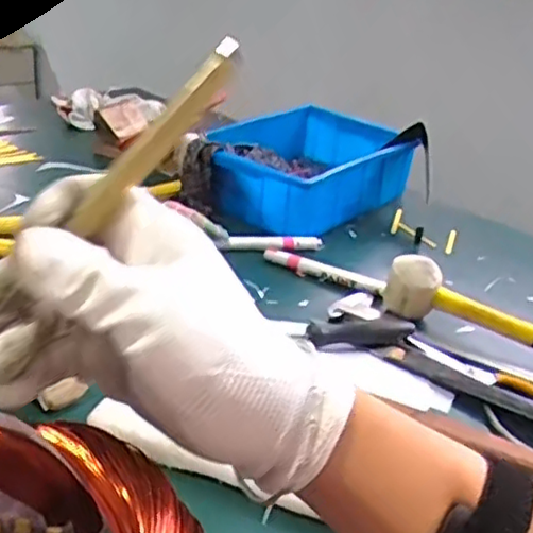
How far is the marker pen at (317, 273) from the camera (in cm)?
75.1
